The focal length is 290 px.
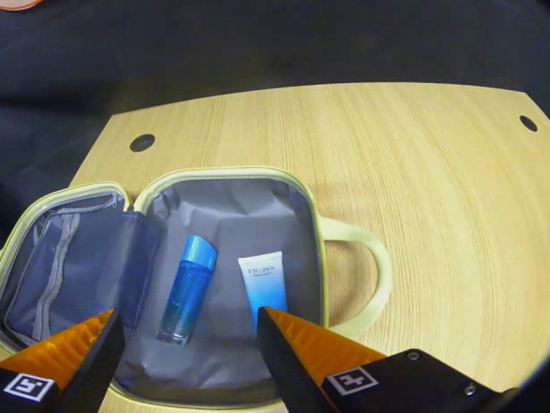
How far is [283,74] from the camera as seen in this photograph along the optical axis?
0.493 m

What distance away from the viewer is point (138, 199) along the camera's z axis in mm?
341

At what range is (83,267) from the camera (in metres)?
0.319

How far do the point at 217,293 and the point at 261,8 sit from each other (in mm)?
469

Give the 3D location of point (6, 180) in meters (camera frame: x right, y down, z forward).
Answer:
(-0.726, -0.075, 0.537)

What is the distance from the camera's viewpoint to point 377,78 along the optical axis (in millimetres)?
502

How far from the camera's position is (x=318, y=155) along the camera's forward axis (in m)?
0.438

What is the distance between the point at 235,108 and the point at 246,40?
15.9 cm

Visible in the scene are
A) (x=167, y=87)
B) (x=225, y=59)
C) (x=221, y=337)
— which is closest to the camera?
(x=221, y=337)

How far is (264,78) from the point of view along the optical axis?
499 mm

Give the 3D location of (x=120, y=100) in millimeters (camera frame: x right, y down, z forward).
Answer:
(-313, -259, 508)

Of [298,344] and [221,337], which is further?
[221,337]

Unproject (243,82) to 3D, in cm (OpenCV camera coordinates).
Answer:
(-4.6, -26.8, 50.7)

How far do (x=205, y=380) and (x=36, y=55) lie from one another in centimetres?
67.4

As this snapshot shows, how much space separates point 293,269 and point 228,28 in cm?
42.0

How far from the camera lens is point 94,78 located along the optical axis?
435 mm

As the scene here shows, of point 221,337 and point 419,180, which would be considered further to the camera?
point 419,180

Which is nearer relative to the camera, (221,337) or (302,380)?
(302,380)

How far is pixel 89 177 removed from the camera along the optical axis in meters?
0.464

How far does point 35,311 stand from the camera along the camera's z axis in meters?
0.265

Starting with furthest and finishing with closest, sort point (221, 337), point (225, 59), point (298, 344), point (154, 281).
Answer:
point (225, 59)
point (154, 281)
point (221, 337)
point (298, 344)

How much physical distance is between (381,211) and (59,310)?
17.55 inches

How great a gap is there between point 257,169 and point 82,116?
0.490 meters
